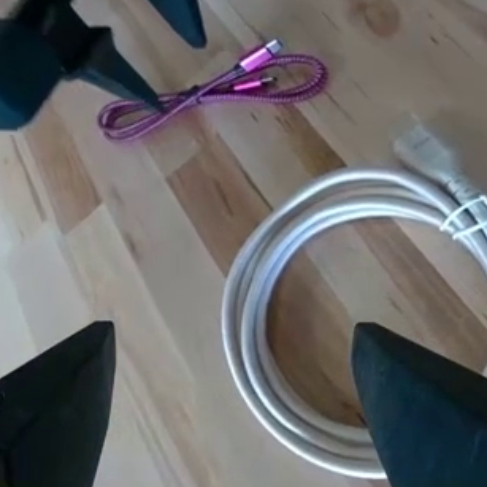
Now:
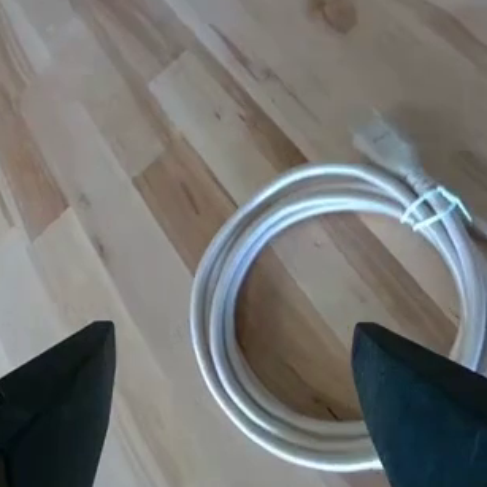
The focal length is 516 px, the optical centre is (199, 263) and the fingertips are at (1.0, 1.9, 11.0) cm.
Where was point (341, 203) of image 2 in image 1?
[379, 209]
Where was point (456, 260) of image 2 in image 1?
out of view
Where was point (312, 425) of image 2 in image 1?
[341, 431]
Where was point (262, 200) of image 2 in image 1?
[297, 204]
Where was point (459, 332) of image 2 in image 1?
out of view
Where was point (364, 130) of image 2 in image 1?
[404, 136]
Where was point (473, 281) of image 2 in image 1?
out of view
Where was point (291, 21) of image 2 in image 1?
[331, 23]
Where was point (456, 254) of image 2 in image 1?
out of view
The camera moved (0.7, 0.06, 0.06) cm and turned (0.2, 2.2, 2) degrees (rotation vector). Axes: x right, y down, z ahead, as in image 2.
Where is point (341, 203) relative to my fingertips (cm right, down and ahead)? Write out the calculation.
Match in image 1: (379, 209)
Lens distortion: small
With the camera's turn undone = (379, 209) rotated by (-0.2, -2.2, -2) degrees = (355, 206)
Disparity in x = 355 − 341 = 14 px
Pixels from centre = 355 − 199 = 156 px
Depth = (focal length × move right − pixels from centre × move ahead) ÷ disparity = (516 × 0.7 − 156 × 0.06) ÷ 14 = (361.2 − 9.36) ÷ 14 = 351.84 ÷ 14 = 25.1 cm
Right of the camera = (x − centre x) × depth ÷ focal length = (341 − 199) × 25.1 ÷ 516 = 6.9 cm
Down from the camera = (y − centre y) × depth ÷ focal length = (203 − 263) × 25.1 ÷ 516 = -2.9 cm
From the fingertips = (right, down, depth) − fingertips = (6.9, -2.9, 25.1) − (1.0, 1.9, 11.0) = (5.9, -4.8, 14.1) cm
Would the fingertips close on that exact spot? no
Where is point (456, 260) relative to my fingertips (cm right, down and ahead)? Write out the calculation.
Match in image 1: out of view, so can't triangulate
Depth by eye ≈ 21.6 cm
Right of the camera = (x − centre x) × depth ÷ focal length = (456 − 199) × 21.6 ÷ 516 = 10.8 cm
Down from the camera = (y − centre y) × depth ÷ focal length = (260 − 263) × 21.6 ÷ 516 = -0.1 cm
From the fingertips = (right, down, depth) − fingertips = (10.8, -0.1, 21.6) − (1.0, 1.9, 11.0) = (9.8, -2.0, 10.6) cm
Would the fingertips close on that exact spot? no
